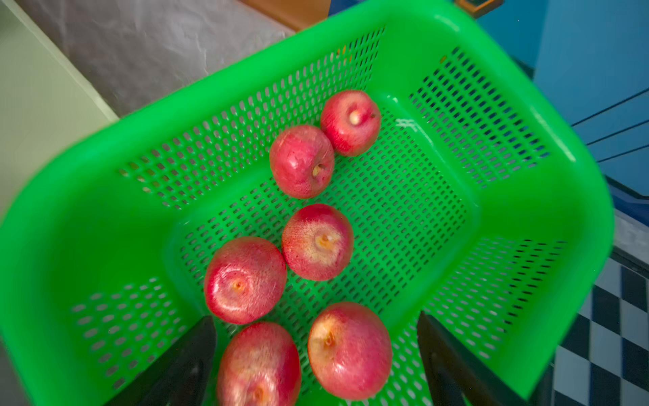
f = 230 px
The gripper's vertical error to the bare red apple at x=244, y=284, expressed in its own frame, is 3.7 cm down.
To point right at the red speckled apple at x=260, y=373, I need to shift 3.9 cm to the left and 7.8 cm down.
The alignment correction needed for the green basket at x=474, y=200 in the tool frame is 18.7 cm to the right and 3.7 cm down.
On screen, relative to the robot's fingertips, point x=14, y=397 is lower.
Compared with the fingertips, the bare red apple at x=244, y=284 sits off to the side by 5.4 cm to the left.
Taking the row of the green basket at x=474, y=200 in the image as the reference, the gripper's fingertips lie below it.
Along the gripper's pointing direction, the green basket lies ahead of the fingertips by 18.3 cm.
